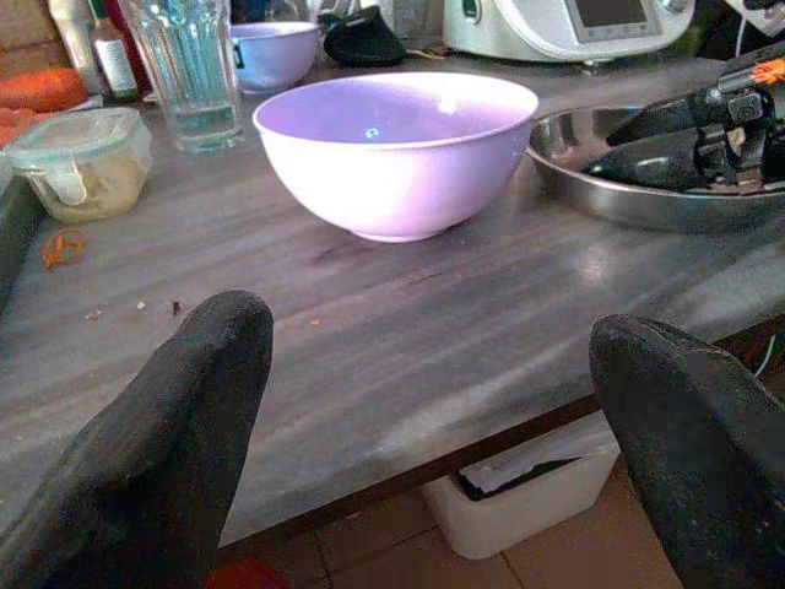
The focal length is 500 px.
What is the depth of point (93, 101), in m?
0.529
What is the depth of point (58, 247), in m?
0.275
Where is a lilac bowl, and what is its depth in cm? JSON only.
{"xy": [390, 156], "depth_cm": 19.4}
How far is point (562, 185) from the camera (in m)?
0.255
